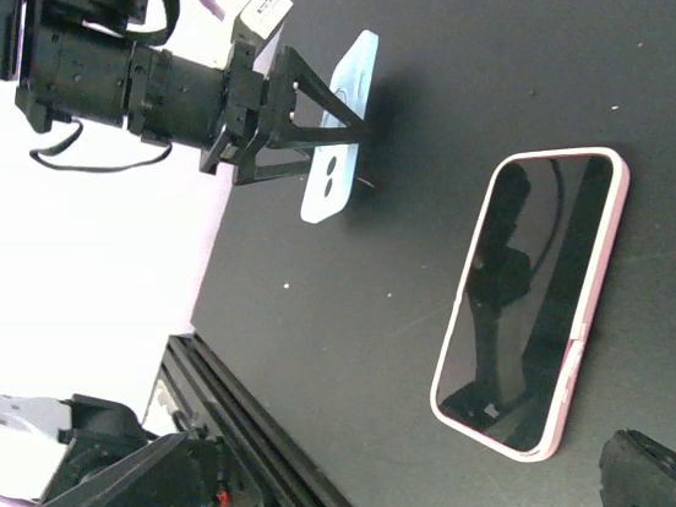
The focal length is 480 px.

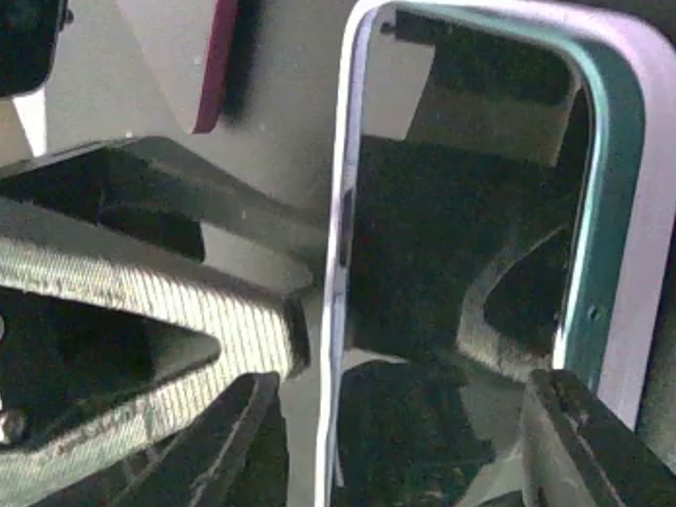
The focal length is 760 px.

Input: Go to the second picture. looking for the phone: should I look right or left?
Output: Right.
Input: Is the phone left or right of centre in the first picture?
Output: Right.
